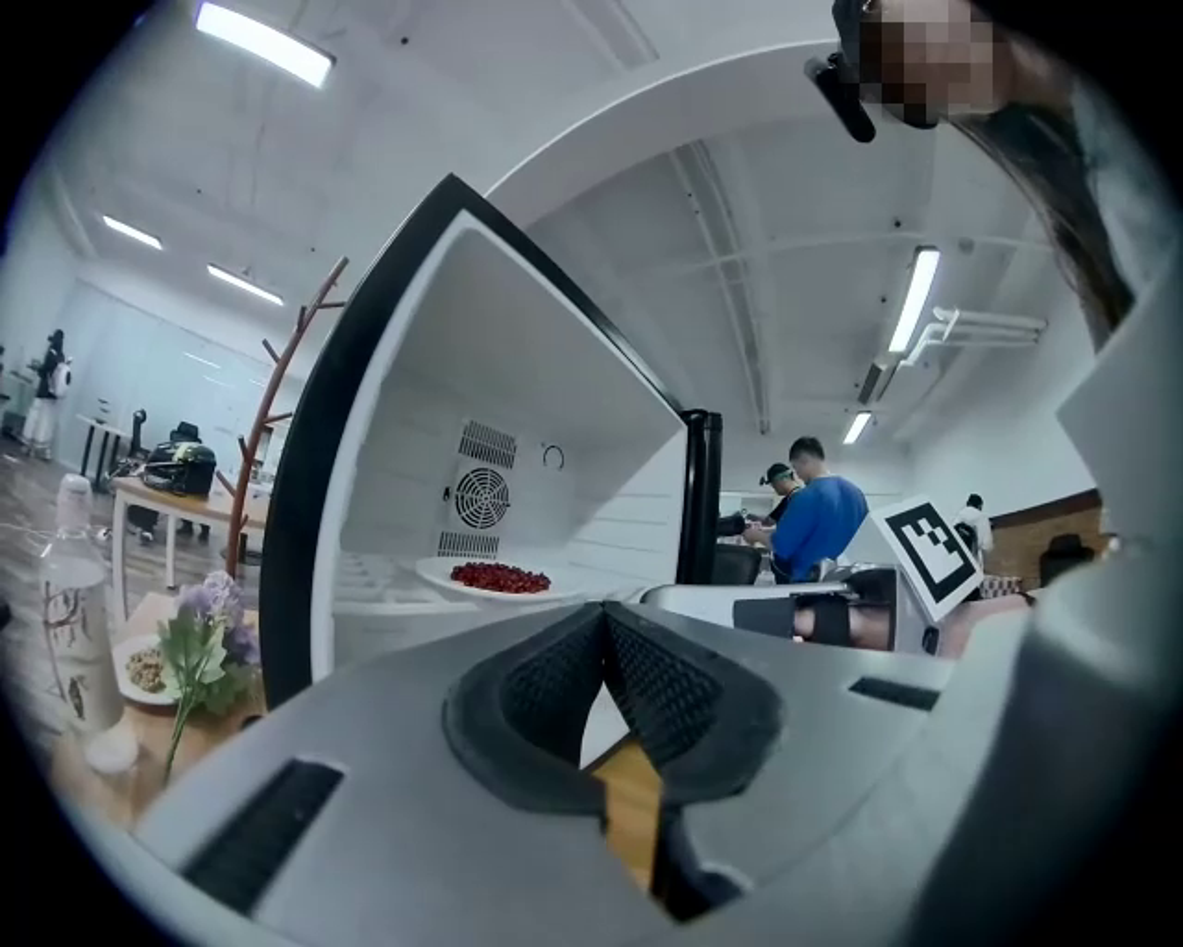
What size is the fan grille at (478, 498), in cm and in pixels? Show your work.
Physical span ≈ 7.3 cm
Opposite edges: (455, 498), (509, 498)
Span in pixels = 509 − 455 = 54 px
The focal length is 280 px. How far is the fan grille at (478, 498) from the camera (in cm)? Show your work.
Distance from the camera = focal length × physical span / span in pixels = 280 × 7.3 / 54 = 37.9 cm
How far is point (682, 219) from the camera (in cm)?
171.9
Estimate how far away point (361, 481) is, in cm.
23.8
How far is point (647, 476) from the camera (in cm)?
41.1
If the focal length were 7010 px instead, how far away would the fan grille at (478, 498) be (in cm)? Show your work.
Distance from the camera = focal length × physical span / span in pixels = 7010 × 7.3 / 54 = 947.6 cm
